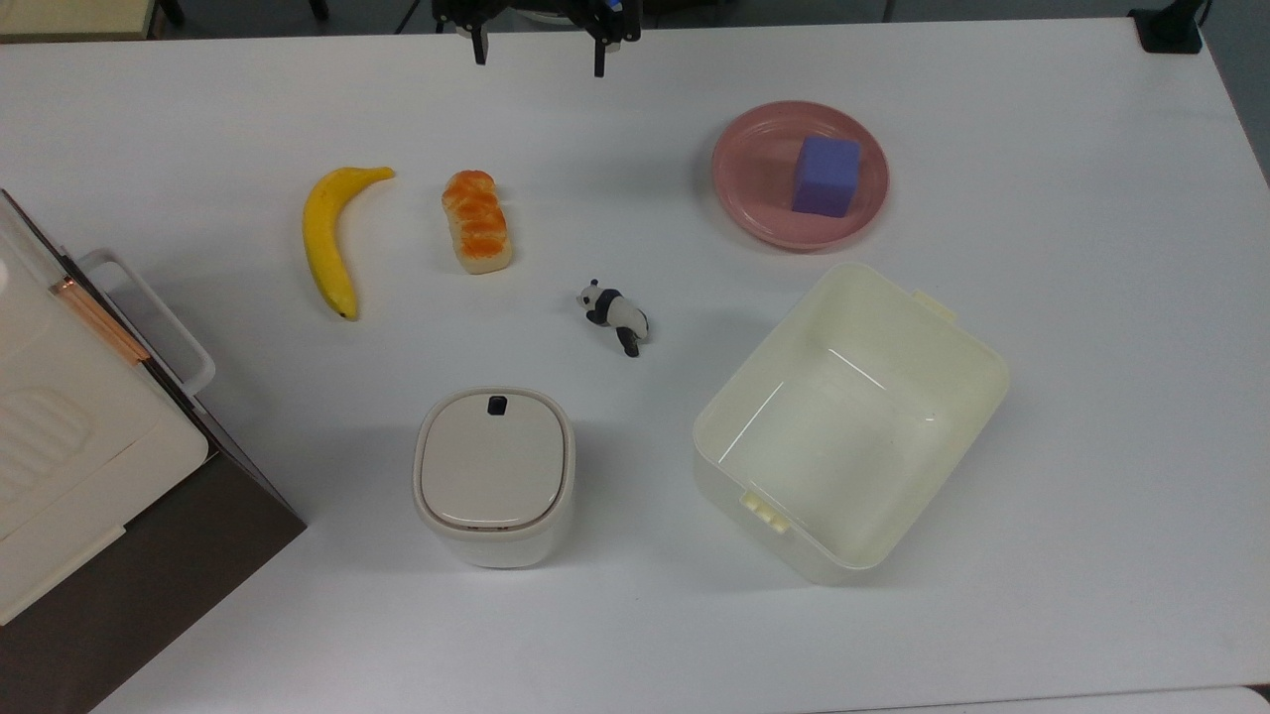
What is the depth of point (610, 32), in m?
0.648
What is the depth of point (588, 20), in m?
0.628
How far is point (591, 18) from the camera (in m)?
0.632
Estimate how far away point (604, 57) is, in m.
0.676
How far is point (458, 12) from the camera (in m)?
0.644
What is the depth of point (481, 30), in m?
0.668
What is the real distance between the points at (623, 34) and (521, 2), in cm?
7.6
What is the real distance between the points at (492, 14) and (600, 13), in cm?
8.1
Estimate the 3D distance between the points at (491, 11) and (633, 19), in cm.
10.1
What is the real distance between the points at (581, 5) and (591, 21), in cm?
1.8
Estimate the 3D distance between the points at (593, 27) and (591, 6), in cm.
1.4
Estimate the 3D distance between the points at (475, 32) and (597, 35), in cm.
9.1
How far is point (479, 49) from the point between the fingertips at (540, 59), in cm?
4.9
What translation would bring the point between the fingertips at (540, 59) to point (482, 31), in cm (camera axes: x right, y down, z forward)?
-4.1, -1.3, -2.5
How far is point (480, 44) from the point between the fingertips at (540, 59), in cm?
5.0
